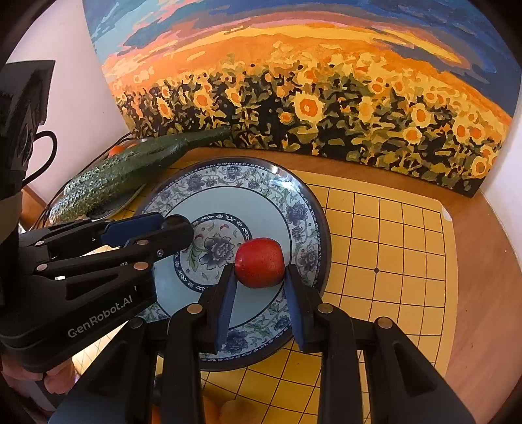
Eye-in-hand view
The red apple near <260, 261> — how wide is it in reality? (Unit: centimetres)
approximately 2.7 cm
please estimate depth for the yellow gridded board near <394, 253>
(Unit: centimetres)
approximately 12.8 cm
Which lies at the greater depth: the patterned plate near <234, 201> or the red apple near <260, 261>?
the patterned plate
